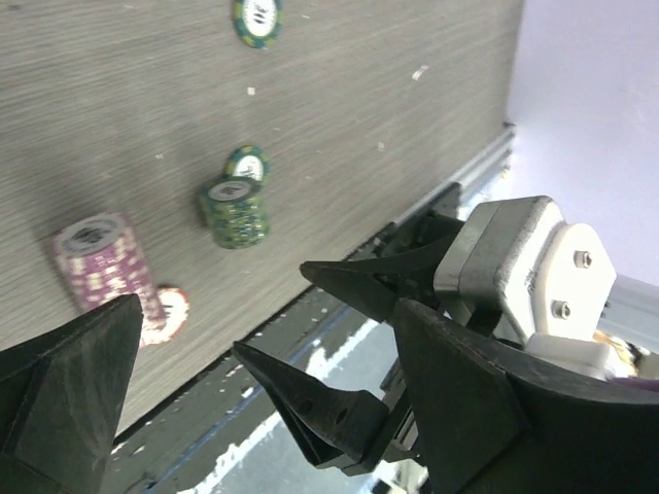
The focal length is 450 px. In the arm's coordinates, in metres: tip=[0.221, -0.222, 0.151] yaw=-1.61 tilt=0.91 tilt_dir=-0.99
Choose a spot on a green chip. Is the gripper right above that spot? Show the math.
Green chip: pixel (259, 33)
Where the gripper would land: (99, 222)
Offset right in the image ≈ 0.128 m
Offset up in the image ≈ 0.092 m
Image right, in the arm's axes = (cos(yaw), sin(yaw)) = (cos(-1.61), sin(-1.61)) = (-0.039, -0.999)
Image up, in the arm's axes = (-sin(yaw), cos(yaw)) = (0.999, -0.039)
Move = offset right × image right + offset up × image up = 0.128 × (-0.039, -0.999) + 0.092 × (0.999, -0.039) = (0.087, -0.131) m
Target = tip + move = (0.221, -0.222) + (0.087, -0.131) = (0.308, -0.353) m
Length of the move = √(0.087² + (-0.131)²) = 0.157 m
Lined up (within 0.02 m)? 0.157 ≥ 0.02, so no
